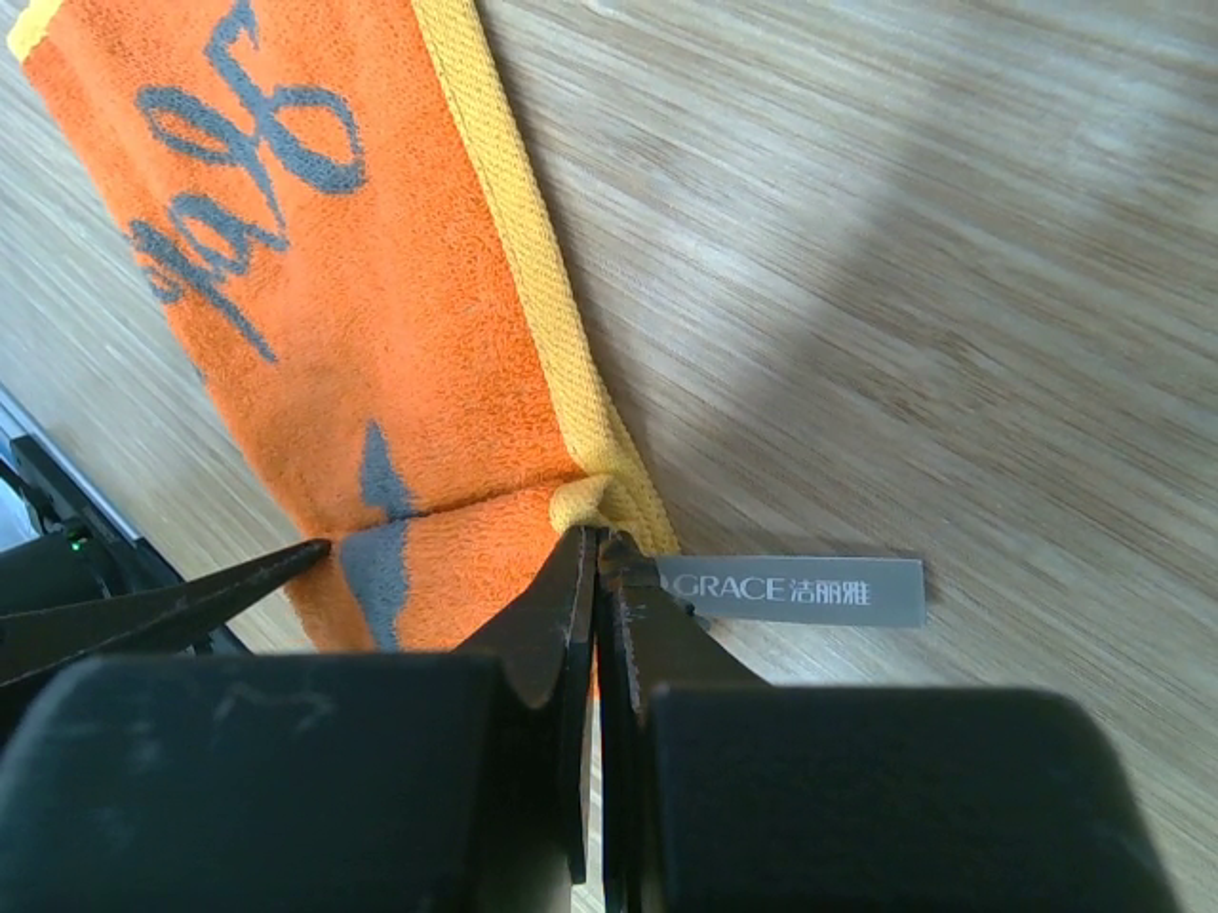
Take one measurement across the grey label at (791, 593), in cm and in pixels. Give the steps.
Physical span ~ 1.2 cm
Edges: (791, 620), (792, 557)
Apparent span = sqrt((792 - 791)**2 + (620 - 557)**2) = 63 px
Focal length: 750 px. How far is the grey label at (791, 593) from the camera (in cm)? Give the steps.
Distance from the camera = focal length * physical span / apparent span = 750 * 1.2 / 63 = 14.3 cm
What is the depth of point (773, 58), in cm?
10.8
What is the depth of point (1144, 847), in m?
0.030
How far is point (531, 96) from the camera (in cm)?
13.6
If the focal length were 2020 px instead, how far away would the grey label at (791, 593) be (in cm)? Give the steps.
Distance from the camera = focal length * physical span / apparent span = 2020 * 1.2 / 63 = 38.5 cm
